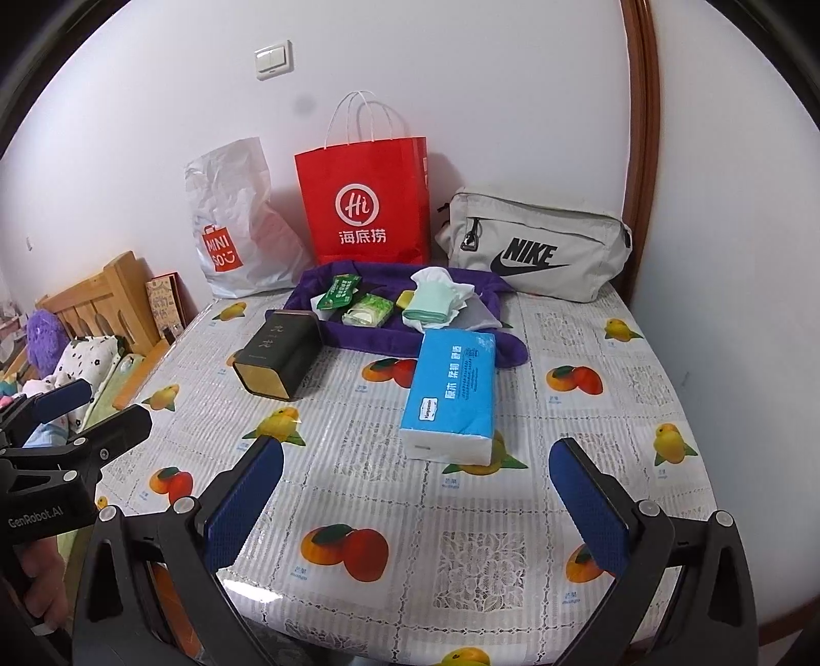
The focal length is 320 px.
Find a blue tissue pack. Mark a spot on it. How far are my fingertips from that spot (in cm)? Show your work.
Where the fingertips would meet: pixel (419, 435), depth ≈ 12.9 cm
Blue tissue pack: pixel (451, 390), depth ≈ 31.3 cm
Forward = object depth - fingertip depth = 31.3 - 12.9 = 18.4 cm
Right of the fingertips ≈ 3.4 cm
Down from the fingertips ≈ 0.5 cm
Distance = √(forward² + right² + down²) = √(18.4² + 3.4² + 0.5²) = 18.7 cm
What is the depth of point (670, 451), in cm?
27.6
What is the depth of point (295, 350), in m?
0.39
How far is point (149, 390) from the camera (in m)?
0.40
